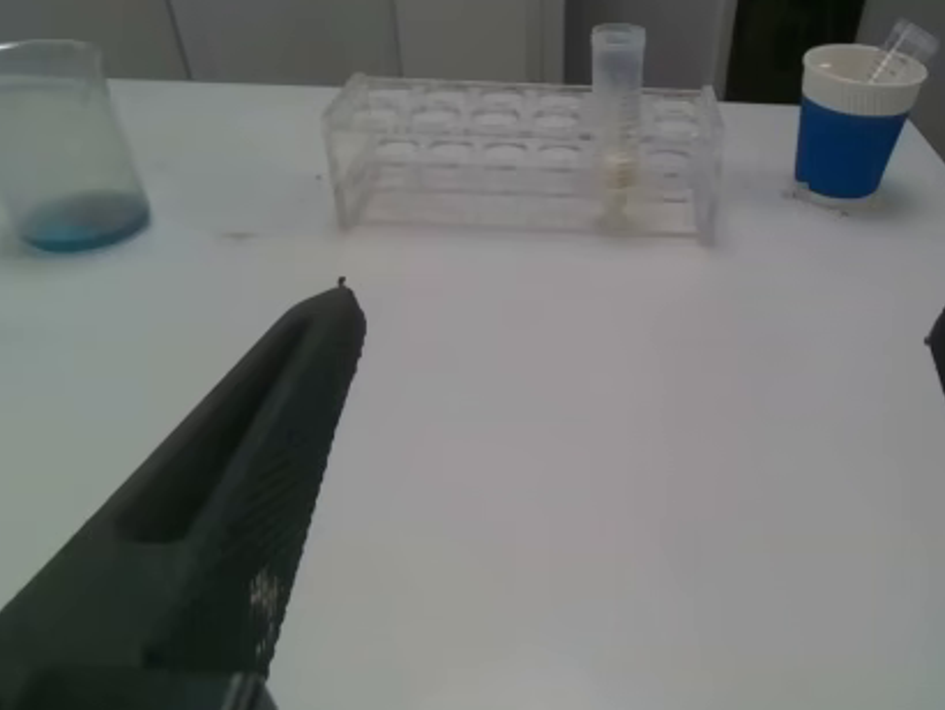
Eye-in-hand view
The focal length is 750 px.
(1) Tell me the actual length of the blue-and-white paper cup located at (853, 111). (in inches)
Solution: 4.0in
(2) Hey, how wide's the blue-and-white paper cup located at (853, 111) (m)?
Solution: 0.064m
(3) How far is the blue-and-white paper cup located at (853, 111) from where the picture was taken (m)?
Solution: 0.472m
